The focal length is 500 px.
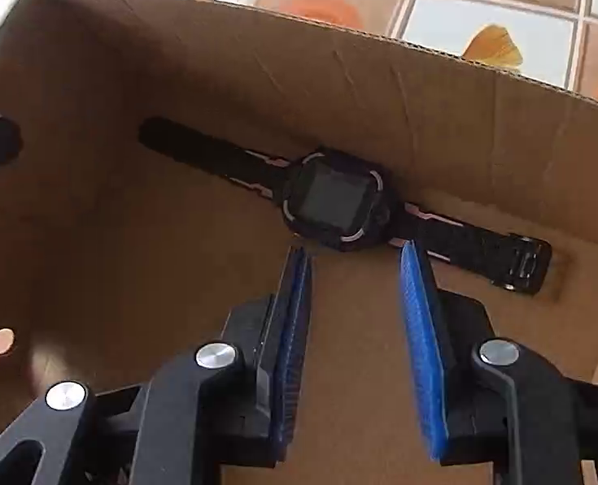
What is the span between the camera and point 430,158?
185 millimetres

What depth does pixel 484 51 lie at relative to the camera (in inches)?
9.02

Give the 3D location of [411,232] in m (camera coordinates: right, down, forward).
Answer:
(0.048, -0.004, 0.214)

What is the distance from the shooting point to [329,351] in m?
0.222

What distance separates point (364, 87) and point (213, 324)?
14.1 cm

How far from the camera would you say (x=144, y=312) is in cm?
25.7

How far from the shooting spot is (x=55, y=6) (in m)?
0.212

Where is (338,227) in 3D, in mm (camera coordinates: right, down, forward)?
(17, -7, 217)

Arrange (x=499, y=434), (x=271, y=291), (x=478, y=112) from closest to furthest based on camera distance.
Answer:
1. (x=499, y=434)
2. (x=478, y=112)
3. (x=271, y=291)

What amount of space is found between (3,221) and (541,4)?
1.034 feet

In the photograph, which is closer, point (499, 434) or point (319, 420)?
point (499, 434)

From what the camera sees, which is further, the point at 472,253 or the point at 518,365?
the point at 472,253

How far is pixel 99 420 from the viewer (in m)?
0.076

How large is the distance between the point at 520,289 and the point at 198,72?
0.559 ft

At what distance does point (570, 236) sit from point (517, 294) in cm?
3.4

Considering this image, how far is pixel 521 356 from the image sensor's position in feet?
0.260

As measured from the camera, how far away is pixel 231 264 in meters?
0.247

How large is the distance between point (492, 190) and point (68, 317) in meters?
0.239

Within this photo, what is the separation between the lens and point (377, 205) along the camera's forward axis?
21.3 centimetres

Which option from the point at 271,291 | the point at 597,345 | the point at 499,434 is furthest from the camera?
the point at 271,291

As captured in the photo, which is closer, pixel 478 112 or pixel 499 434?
pixel 499 434

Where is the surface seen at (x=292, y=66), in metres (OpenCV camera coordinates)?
(-0.003, -0.061, 0.166)

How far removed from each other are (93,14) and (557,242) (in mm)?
234
